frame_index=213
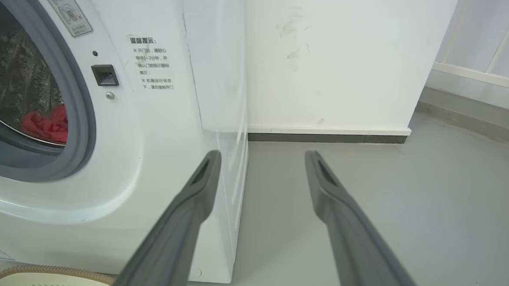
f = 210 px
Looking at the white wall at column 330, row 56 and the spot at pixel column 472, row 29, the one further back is the spot at pixel column 472, row 29.
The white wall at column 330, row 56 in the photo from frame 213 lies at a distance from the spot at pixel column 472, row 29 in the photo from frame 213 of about 91 cm.
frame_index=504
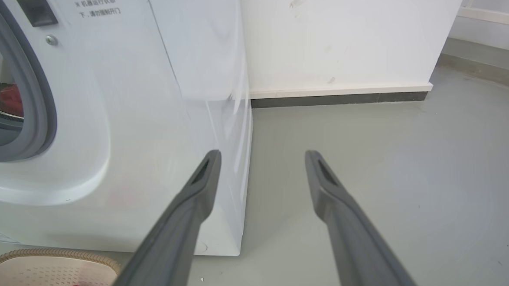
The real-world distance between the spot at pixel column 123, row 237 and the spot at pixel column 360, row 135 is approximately 72 cm.
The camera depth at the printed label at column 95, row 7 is 14 cm.
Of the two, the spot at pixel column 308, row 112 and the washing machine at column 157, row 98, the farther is the spot at pixel column 308, row 112.
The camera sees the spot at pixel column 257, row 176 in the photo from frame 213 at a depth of 79 cm.
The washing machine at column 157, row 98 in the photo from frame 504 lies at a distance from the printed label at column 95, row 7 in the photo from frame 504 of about 7 cm.
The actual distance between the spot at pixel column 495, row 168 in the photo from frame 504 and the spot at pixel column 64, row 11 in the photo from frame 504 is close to 93 cm.
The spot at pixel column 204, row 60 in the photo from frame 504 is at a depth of 26 cm.
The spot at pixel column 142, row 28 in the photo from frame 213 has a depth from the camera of 18 cm.
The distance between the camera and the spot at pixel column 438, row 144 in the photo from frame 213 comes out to 90 cm.
